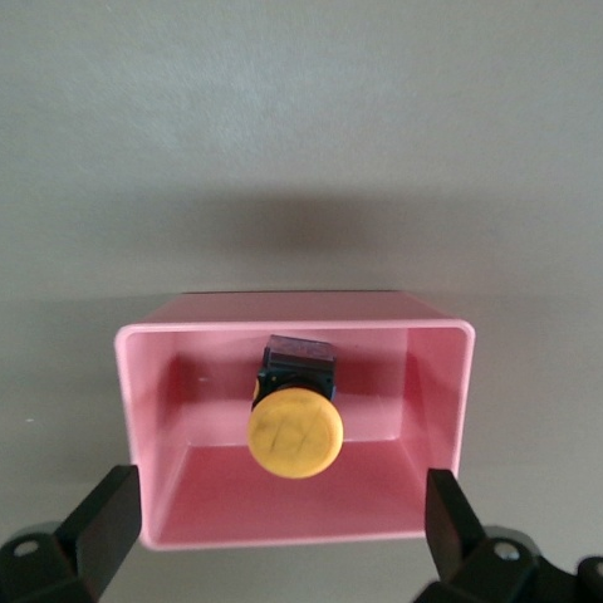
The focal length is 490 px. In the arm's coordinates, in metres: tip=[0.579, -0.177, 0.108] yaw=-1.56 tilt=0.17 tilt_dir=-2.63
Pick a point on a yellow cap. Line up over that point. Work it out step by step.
Yellow cap: pixel (295, 432)
Spot straight below the gripper: (285, 432)
Gap right in the image: about 0.004 m
Gap up in the image: about 0.000 m
Image right, in the arm's axes = (cos(yaw), sin(yaw)) = (cos(-1.56), sin(-1.56)) = (0.011, -1.000)
Image up, in the arm's axes = (-sin(yaw), cos(yaw)) = (1.000, 0.011)
Move = gap right * image right + gap up * image up = 0.004 * (0.011, -1.000) + 0.000 * (1.000, 0.011) = (0.000, -0.004) m
Goal = tip + move = (0.579, -0.177) + (0.000, -0.004) = (0.579, -0.181) m
Distance to move = sqrt(0.000^2 + (-0.004)^2) = 0.004 m
Lined up already (within 0.02 m)? 0.004 < 0.02, so yes
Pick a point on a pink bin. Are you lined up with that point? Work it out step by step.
Pink bin: pixel (189, 361)
Spot straight below the gripper: (285, 432)
Gap right in the image: about -0.051 m
Gap up in the image: about 0.001 m
Image right, in the arm's axes = (cos(yaw), sin(yaw)) = (cos(-1.56), sin(-1.56)) = (0.011, -1.000)
Image up, in the arm's axes = (-sin(yaw), cos(yaw)) = (1.000, 0.011)
Move = gap right * image right + gap up * image up = -0.051 * (0.011, -1.000) + 0.001 * (1.000, 0.011) = (0.000, 0.051) m
Goal = tip + move = (0.579, -0.177) + (0.000, 0.051) = (0.579, -0.126) m
Distance to move = sqrt(0.000^2 + 0.051^2) = 0.051 m
Lined up (within 0.02 m)? 0.051 >= 0.02, so no
